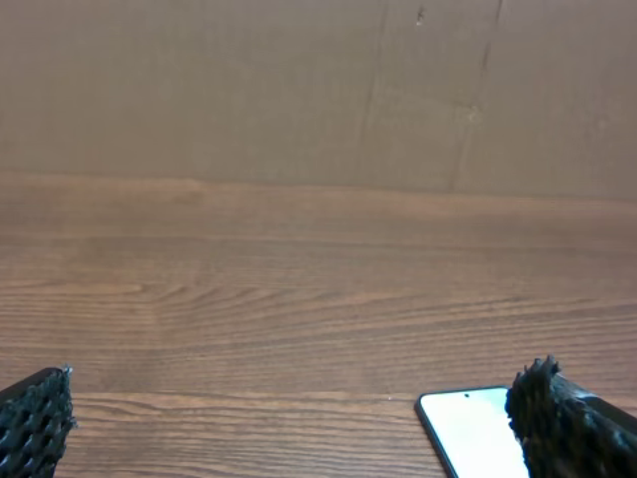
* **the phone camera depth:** 29 cm
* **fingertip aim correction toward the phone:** right: 12 cm and down: 16 cm
